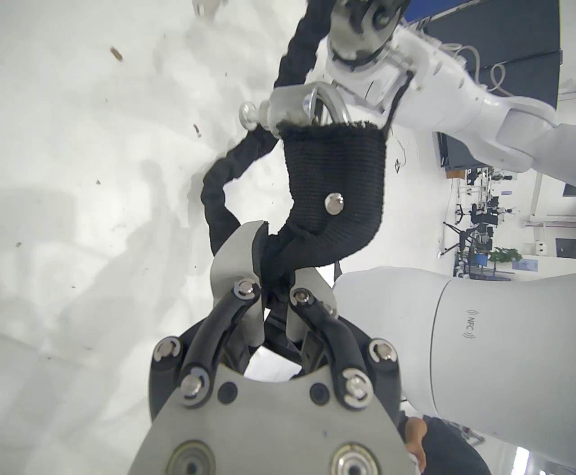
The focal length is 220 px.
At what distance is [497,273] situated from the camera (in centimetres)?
510.4

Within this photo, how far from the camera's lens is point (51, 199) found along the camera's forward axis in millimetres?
138

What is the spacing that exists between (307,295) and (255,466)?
0.191ft

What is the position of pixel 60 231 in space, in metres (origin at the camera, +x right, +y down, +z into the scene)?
(-0.151, -0.007, 0.142)

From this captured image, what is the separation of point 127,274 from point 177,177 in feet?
0.313

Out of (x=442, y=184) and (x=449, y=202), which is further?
(x=449, y=202)

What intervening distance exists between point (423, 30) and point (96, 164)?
4.535 m

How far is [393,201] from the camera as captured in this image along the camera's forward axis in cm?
233.3

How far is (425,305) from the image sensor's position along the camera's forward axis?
0.989 feet

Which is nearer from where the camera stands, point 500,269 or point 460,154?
point 460,154

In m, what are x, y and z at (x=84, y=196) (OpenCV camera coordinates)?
(-0.140, -0.033, 0.151)

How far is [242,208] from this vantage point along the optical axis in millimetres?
250

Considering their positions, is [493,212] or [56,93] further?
[493,212]

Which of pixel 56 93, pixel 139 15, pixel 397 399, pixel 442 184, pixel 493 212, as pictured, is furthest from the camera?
pixel 493 212

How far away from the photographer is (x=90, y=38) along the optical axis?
0.144 meters

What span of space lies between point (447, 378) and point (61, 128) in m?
0.460

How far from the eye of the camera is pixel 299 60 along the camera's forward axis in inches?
6.31

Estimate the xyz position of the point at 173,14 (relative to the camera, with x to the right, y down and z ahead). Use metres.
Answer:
(-0.096, -0.213, 0.184)

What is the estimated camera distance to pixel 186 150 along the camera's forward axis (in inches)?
7.94

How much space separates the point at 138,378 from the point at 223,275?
16.1 cm

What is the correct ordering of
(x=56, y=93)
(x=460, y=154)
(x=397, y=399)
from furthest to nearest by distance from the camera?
(x=460, y=154) > (x=56, y=93) > (x=397, y=399)

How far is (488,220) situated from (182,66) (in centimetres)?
645.8

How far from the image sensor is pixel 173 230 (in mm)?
197
